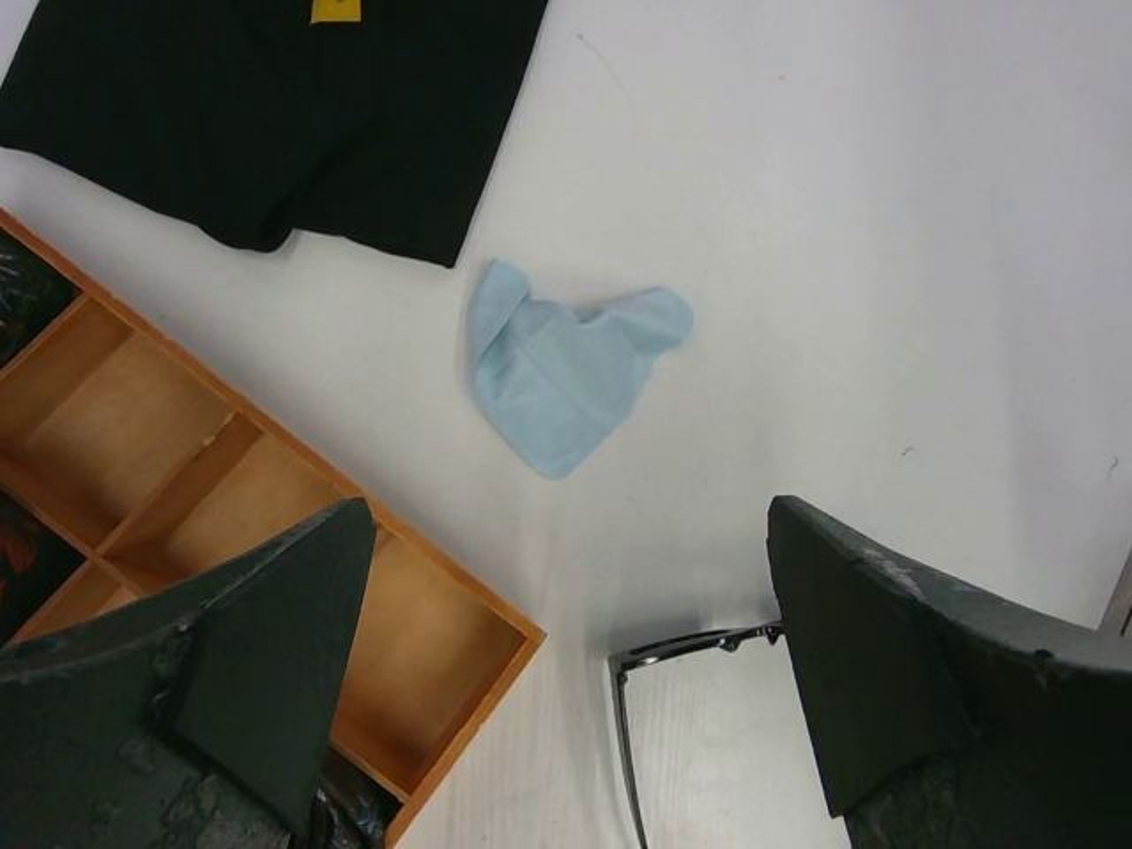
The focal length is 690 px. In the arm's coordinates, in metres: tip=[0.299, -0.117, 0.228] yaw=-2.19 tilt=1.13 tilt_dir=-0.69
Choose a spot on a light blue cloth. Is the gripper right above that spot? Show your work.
Light blue cloth: at (559, 372)
Spot straight below the gripper: (509, 559)
Error right in the picture ~ 0.024 m
Error up in the picture ~ 0.097 m
Picture right, in the arm's axes = (cos(yaw), sin(yaw)) = (cos(-2.19), sin(-2.19)) = (-0.580, -0.814)
Picture up, in the arm's axes = (-sin(yaw), cos(yaw)) = (0.814, -0.580)
Move = error right * picture right + error up * picture up = 0.024 * (-0.580, -0.814) + 0.097 * (0.814, -0.580) = (0.065, -0.076) m
Goal = tip + move = (0.299, -0.117) + (0.065, -0.076) = (0.364, -0.193) m
Distance to move = sqrt(0.065**2 + (-0.076)**2) = 0.100 m
Lined up (within 0.02 m)? 0.100 >= 0.02, so no
